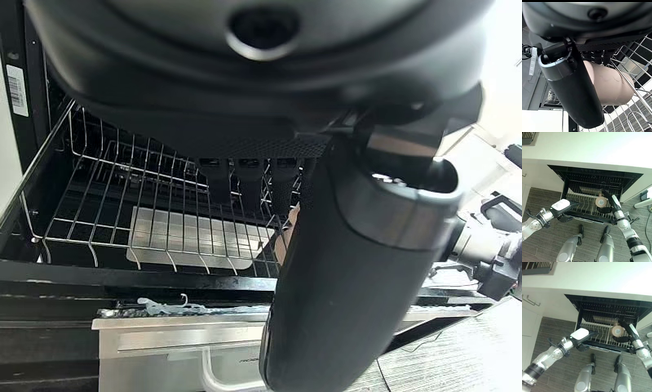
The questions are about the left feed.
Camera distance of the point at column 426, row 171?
Around 6.4 cm.
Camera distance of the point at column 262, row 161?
Around 13.0 cm.
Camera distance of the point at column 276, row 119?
Around 6.4 cm.
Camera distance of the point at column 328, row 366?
Around 8.7 cm.
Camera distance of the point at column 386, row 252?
Around 6.4 cm.
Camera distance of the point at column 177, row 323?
Around 20.8 cm.
